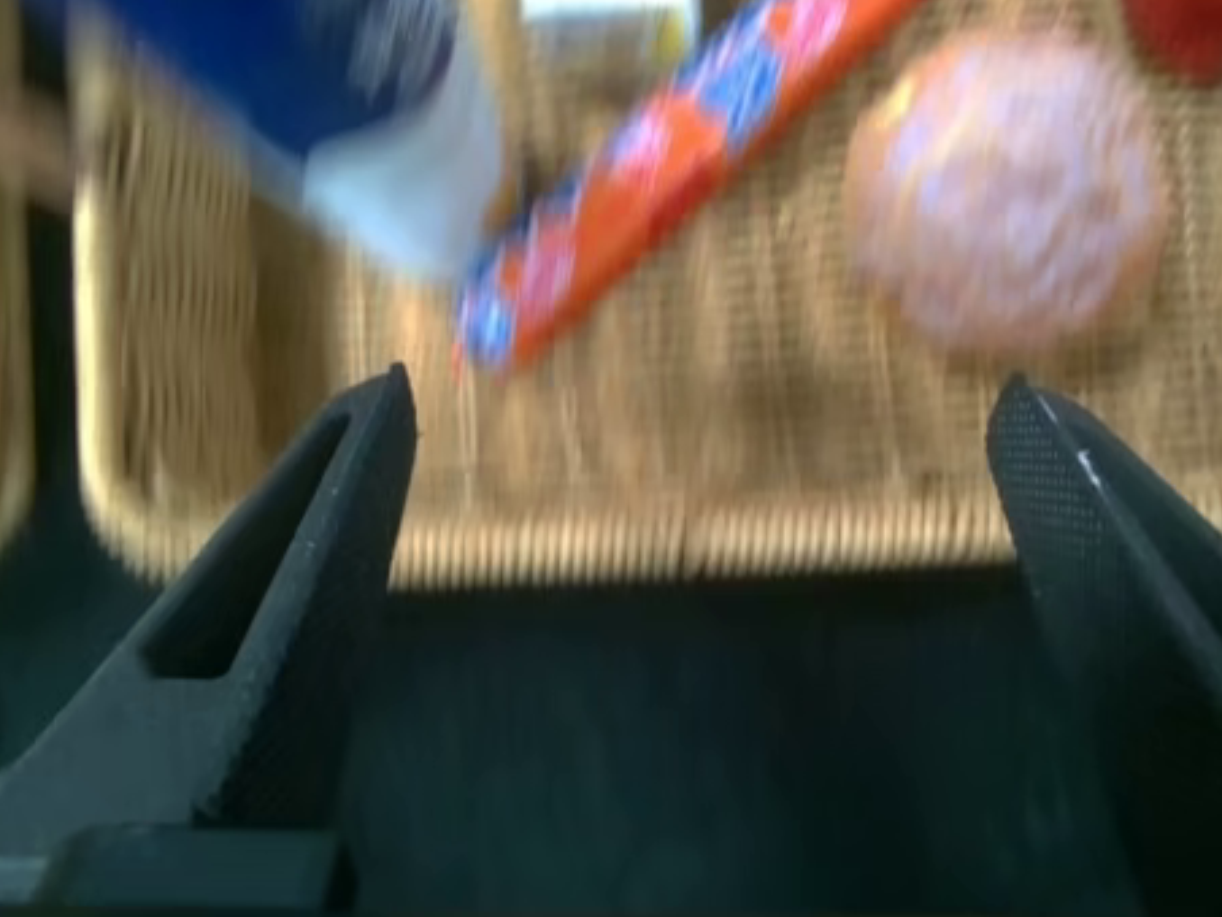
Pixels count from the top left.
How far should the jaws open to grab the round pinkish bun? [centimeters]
6.8 centimeters

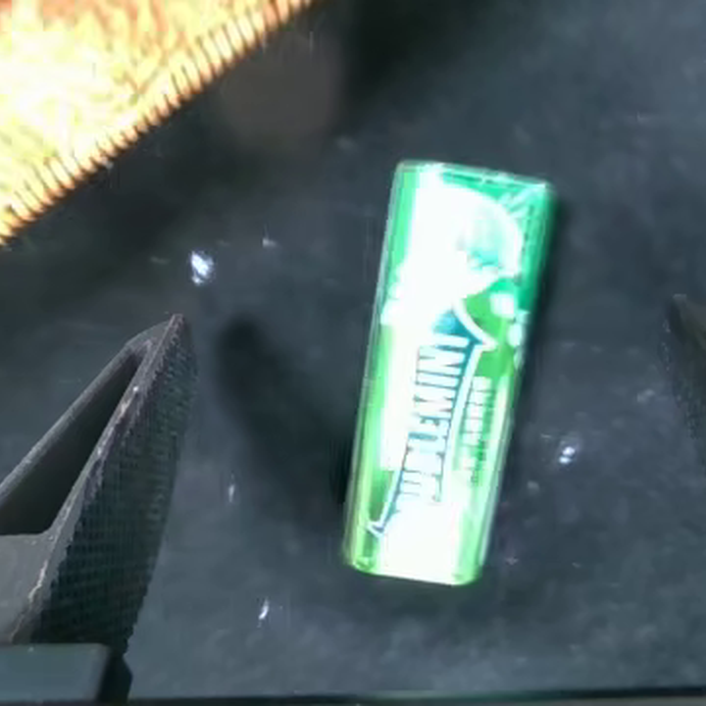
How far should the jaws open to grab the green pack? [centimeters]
3.0 centimeters

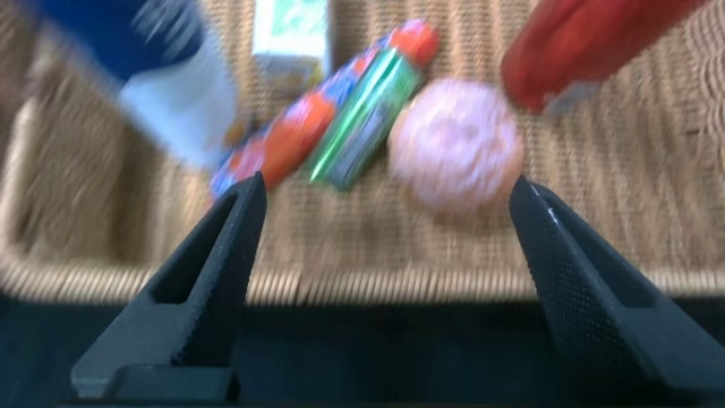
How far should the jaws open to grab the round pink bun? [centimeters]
6.9 centimeters

